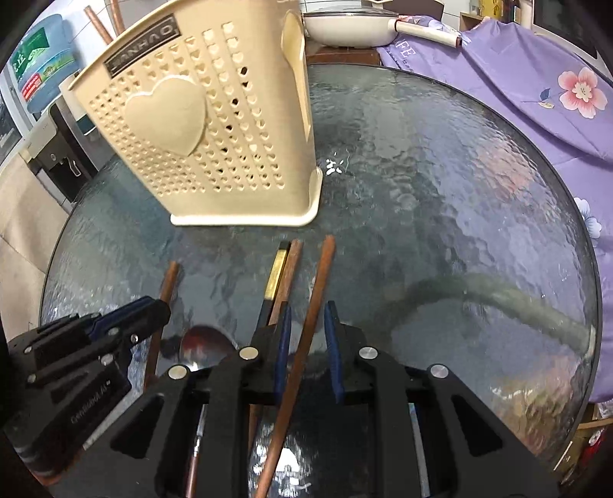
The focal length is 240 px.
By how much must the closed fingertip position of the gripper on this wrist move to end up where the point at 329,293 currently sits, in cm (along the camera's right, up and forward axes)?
(1.3, 0.9, 1.1)

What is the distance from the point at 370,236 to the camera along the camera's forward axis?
15.7cm

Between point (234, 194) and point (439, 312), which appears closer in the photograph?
point (439, 312)

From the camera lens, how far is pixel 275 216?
168 mm

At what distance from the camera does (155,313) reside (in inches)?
4.97

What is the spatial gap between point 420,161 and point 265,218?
150 millimetres

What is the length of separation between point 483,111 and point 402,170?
0.250 m

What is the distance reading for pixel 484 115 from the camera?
23.7 cm

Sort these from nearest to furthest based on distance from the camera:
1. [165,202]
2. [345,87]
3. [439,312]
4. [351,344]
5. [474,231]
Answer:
[351,344] → [439,312] → [474,231] → [165,202] → [345,87]

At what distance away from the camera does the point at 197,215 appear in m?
0.180

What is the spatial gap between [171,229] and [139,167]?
72mm

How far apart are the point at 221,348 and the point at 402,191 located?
169 mm

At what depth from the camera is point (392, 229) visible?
15.8 cm

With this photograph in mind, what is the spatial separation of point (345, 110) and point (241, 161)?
0.204 metres

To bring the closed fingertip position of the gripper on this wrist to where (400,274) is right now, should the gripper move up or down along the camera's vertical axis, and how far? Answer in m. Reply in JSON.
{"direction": "up", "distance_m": 0.020}

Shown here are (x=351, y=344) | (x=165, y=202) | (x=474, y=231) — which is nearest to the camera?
(x=351, y=344)

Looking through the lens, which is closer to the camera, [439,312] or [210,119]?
[210,119]

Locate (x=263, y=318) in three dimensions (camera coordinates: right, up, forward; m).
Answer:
(-0.026, -0.043, 0.136)

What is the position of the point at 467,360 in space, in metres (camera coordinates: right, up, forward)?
(0.095, -0.066, 0.102)

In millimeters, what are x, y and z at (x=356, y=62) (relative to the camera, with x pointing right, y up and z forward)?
(134, 496, 476)

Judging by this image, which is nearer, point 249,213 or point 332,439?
point 332,439

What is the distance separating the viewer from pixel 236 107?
0.092 metres

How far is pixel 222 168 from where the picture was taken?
0.130 metres

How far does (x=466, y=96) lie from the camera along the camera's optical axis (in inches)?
10.71

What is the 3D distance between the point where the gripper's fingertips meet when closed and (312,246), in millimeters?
48

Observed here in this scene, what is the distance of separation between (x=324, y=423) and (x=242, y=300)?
0.297 ft

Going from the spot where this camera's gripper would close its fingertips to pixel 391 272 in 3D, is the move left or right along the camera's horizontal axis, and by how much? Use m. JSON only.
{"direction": "right", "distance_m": 0.053}
